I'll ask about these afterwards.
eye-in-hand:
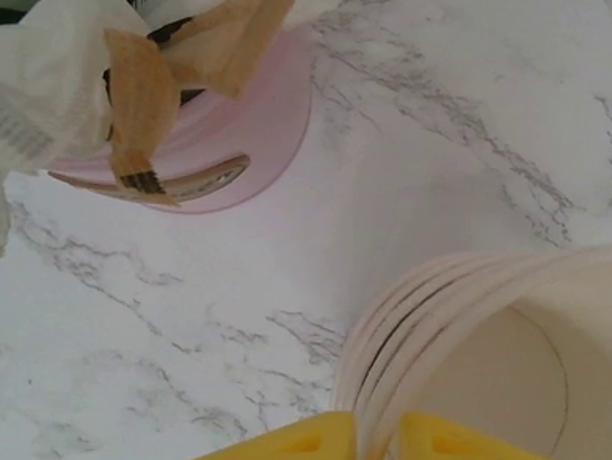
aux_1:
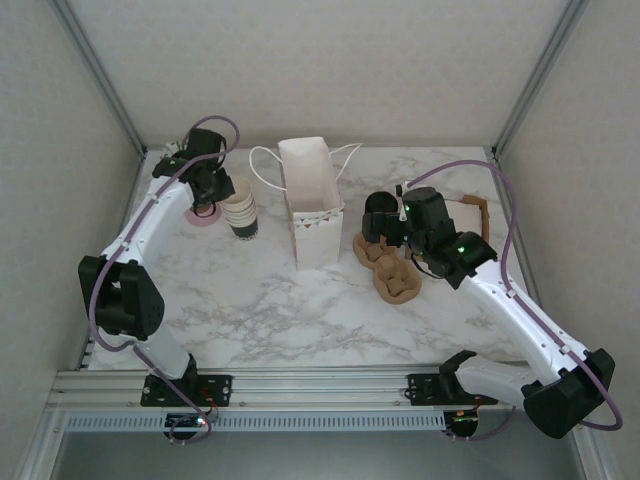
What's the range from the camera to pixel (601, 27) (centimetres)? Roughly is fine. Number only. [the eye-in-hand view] 28
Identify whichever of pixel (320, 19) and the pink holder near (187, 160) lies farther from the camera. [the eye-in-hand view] pixel (320, 19)
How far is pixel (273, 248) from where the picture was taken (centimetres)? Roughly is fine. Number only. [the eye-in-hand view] 28
